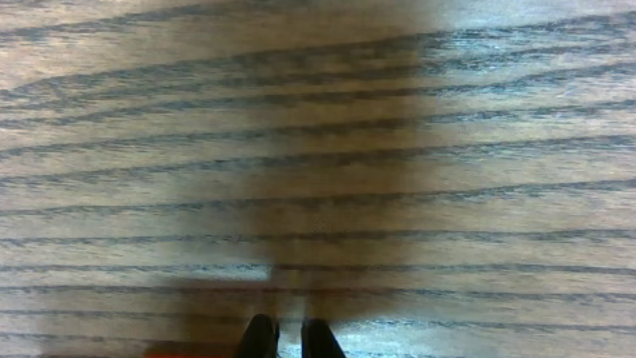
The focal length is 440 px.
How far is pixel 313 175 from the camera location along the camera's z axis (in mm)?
92

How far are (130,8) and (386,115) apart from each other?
0.056 metres

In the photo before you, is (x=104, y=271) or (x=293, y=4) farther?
(x=104, y=271)

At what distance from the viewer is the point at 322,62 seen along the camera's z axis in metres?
0.086

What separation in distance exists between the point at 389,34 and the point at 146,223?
0.220 ft

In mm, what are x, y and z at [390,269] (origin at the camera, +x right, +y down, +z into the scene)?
(16, 20, 96)

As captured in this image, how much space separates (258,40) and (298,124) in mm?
18

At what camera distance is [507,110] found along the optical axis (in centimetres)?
8.5

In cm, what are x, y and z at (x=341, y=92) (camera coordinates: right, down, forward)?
(0.5, -1.7, 8.7)

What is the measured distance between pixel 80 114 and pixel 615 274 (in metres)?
0.119

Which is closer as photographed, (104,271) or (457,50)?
(457,50)

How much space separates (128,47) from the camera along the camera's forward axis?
88 mm

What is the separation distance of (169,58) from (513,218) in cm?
7.8

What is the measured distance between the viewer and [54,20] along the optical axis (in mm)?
88

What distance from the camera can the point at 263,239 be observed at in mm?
97

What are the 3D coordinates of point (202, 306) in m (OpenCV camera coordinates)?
(-0.028, 0.031, 0.103)

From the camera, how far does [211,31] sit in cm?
8.6

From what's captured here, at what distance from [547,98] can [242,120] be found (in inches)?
2.35

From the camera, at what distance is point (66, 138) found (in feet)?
0.311

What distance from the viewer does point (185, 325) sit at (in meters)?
0.105
